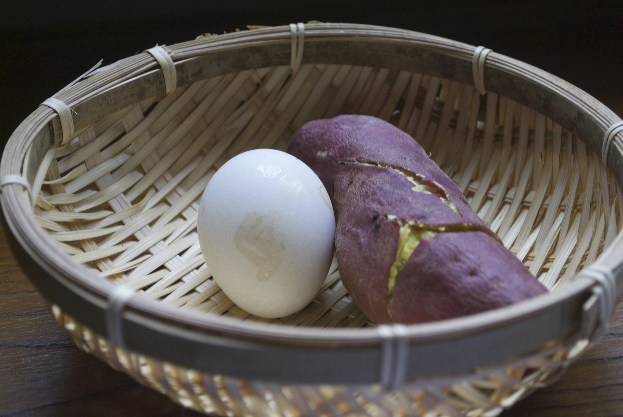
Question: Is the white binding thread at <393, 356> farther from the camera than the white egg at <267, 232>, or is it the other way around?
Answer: white egg

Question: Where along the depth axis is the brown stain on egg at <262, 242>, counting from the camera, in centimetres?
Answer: 26.0

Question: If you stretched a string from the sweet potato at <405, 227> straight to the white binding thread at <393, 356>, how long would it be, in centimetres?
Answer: 6.6

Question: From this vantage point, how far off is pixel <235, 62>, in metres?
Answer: 0.337

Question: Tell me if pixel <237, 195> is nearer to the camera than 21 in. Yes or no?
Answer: yes

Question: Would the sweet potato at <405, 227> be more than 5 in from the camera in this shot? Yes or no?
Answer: yes

